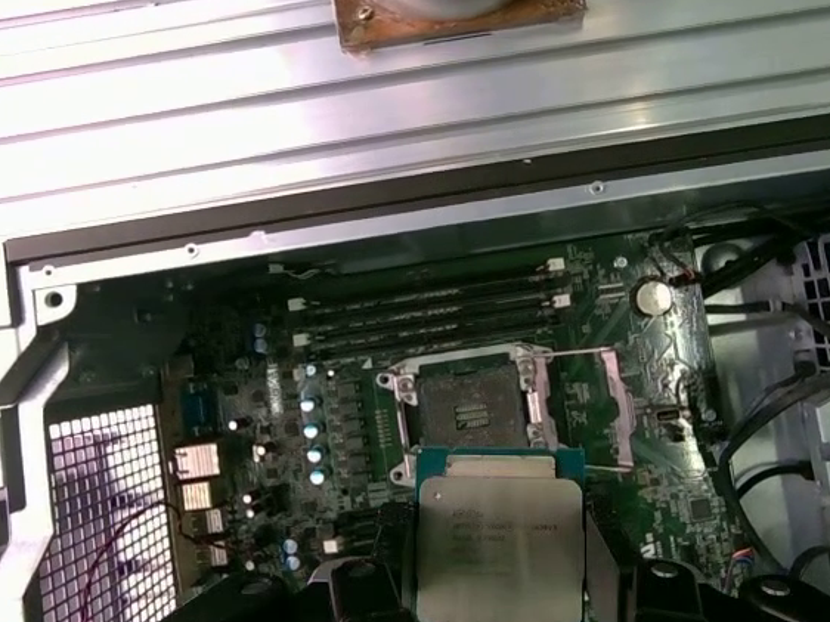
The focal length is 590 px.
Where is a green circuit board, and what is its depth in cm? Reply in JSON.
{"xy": [315, 334], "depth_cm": 33.9}
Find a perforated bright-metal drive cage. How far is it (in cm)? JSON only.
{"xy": [108, 474], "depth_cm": 26.2}
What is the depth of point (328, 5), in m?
0.378
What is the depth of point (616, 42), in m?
0.373
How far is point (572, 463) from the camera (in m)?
0.167
